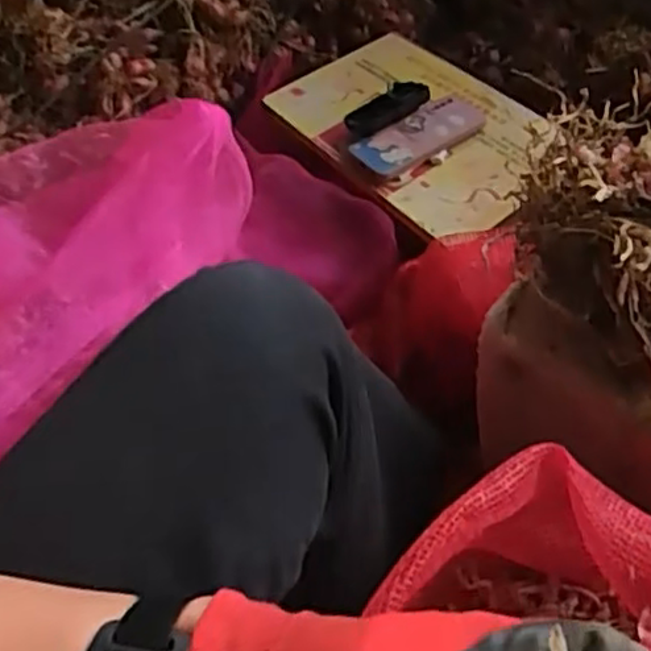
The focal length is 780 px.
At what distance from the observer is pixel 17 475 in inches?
16.11

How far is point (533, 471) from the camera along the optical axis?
47.9cm

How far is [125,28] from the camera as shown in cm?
111.5

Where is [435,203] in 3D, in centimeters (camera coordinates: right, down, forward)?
(12.8, -14.2, 88.3)

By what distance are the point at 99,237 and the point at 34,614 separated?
0.675 ft

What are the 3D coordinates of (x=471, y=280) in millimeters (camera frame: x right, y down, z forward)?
(135, -43, 709)

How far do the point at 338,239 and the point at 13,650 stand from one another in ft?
2.020

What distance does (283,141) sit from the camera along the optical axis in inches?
40.74

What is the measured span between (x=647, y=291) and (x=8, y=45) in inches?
37.03

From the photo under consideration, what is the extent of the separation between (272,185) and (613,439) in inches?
20.55

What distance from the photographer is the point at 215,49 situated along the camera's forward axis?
1116 millimetres

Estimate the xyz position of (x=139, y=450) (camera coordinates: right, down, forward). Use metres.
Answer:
(-0.085, 0.055, 0.412)

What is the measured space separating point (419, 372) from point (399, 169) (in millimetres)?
240

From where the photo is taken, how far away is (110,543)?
0.416 meters

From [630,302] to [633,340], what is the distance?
0.042 metres

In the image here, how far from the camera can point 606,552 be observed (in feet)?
1.581

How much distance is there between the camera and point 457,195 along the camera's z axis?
34.84 inches

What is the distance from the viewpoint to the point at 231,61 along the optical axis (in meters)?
1.126
